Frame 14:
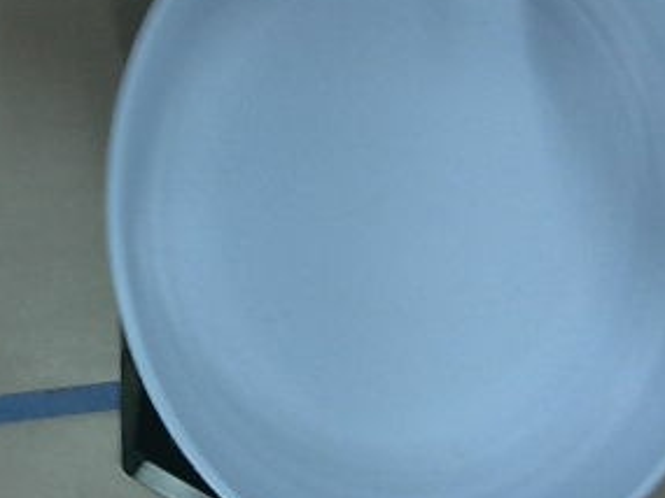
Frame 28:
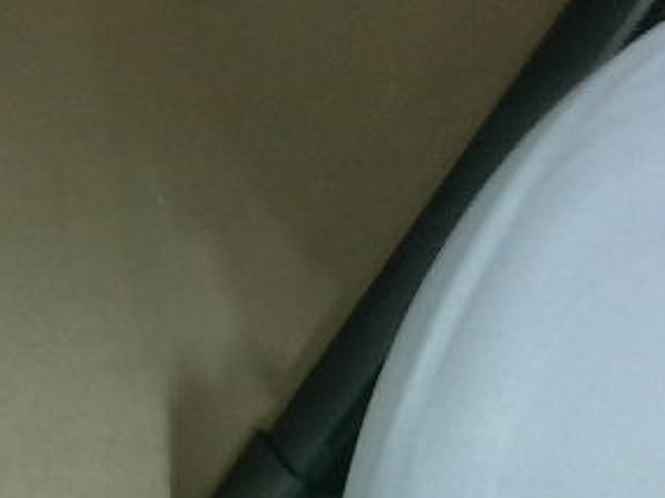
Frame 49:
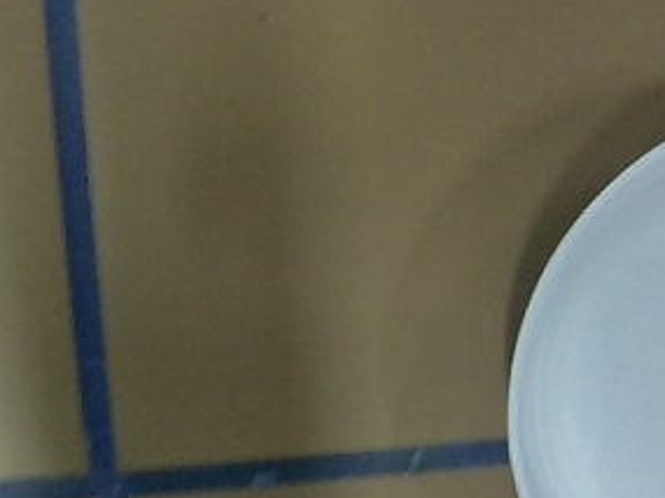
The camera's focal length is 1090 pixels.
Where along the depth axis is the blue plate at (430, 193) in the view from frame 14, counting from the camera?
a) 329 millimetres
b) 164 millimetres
a)
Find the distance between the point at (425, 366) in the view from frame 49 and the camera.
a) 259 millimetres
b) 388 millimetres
b)
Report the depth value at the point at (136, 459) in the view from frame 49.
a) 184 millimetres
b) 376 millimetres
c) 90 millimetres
b)
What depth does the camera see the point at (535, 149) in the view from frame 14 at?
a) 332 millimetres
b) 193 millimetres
a)
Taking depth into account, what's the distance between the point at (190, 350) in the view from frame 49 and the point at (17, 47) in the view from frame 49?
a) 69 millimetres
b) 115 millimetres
b)
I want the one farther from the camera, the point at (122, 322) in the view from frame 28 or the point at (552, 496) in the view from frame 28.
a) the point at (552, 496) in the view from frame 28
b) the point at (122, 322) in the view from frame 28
b)
